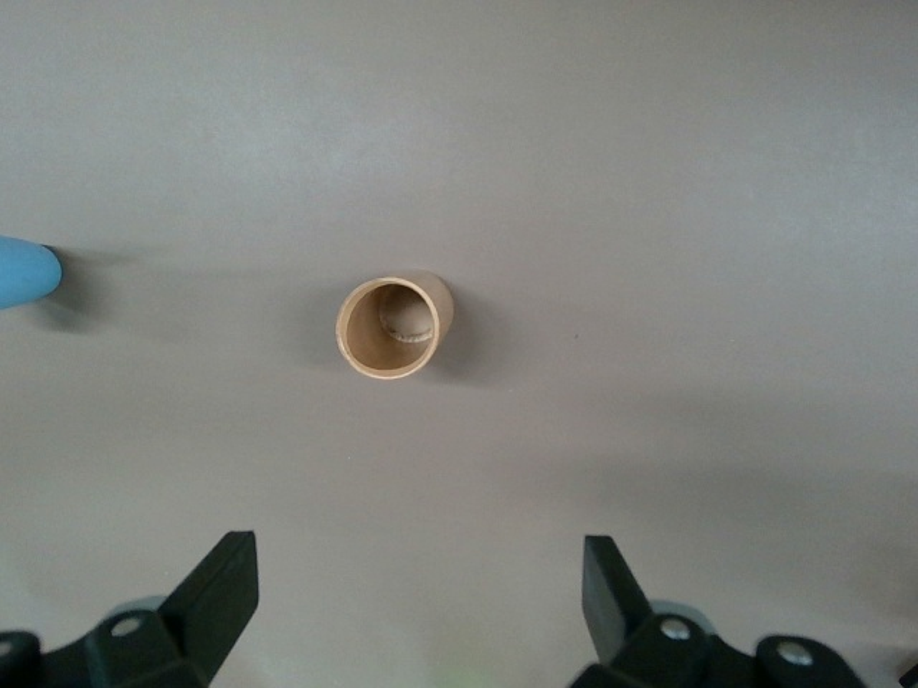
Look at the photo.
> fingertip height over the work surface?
I'd estimate 39.8 centimeters.
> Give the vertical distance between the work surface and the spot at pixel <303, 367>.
It's 0.0 centimeters up.
